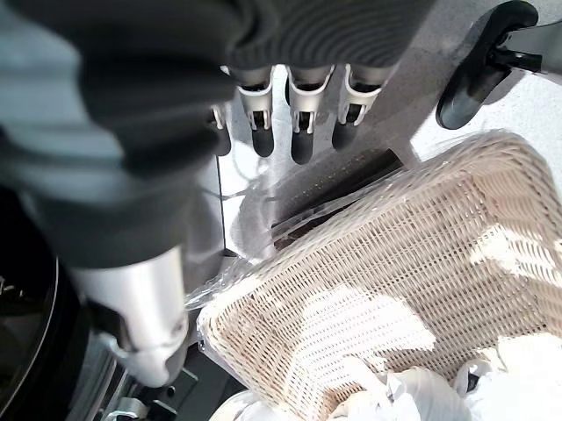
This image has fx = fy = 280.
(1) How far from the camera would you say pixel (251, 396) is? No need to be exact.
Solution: 15 inches.
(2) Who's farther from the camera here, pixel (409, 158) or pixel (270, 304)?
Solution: Pixel (409, 158).
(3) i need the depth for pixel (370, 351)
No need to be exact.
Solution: 15 inches.
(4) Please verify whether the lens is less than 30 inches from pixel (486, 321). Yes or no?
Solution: Yes.
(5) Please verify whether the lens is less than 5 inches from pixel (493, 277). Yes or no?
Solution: No.
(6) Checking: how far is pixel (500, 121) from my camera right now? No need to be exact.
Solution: 22 inches.
